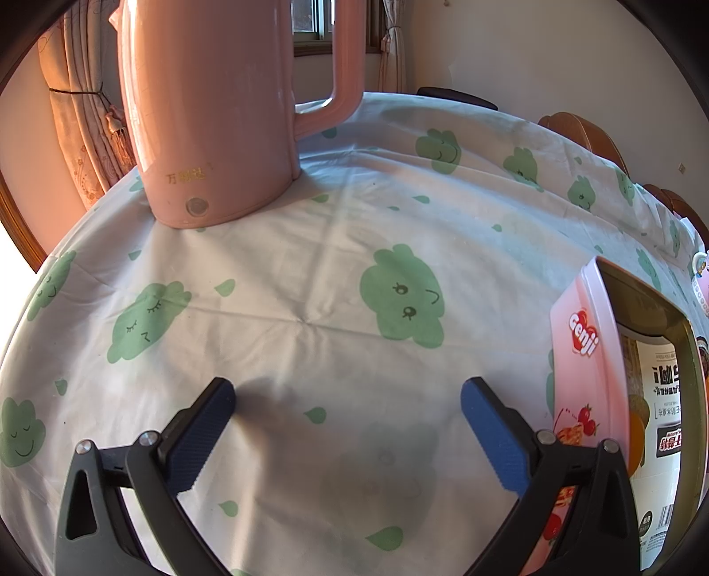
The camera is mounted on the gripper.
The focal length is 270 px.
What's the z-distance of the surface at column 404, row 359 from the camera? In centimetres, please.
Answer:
Close to 11.9 centimetres.
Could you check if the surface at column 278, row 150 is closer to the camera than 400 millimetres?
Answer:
Yes
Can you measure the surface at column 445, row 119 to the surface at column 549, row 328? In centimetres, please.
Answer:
I'd say 21.9 centimetres.
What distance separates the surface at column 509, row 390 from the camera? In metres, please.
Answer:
Estimated at 0.109 metres.
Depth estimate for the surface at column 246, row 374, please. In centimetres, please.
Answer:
It's 11.4 centimetres away.
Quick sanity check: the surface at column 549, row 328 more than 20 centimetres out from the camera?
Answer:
No
